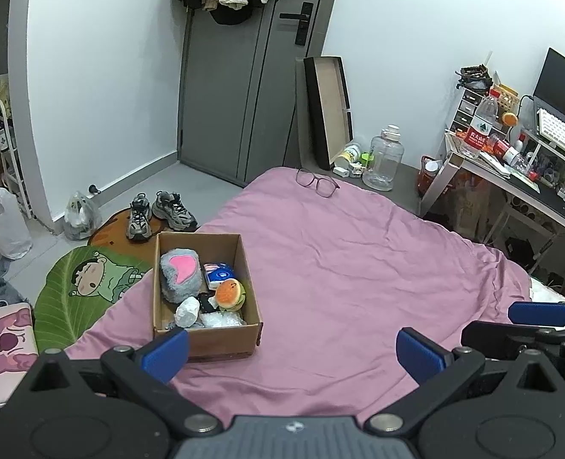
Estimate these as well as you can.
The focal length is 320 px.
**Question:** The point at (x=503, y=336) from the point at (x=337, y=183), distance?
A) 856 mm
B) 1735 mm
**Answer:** A

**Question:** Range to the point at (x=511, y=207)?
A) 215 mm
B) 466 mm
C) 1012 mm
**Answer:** C

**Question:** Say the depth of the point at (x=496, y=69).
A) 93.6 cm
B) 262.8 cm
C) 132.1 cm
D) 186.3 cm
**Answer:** A

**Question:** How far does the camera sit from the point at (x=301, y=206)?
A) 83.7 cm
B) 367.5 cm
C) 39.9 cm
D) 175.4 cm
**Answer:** A

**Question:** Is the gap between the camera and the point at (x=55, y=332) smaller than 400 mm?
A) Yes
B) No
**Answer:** B

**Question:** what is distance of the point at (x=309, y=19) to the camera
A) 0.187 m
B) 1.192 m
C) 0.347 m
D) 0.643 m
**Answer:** B

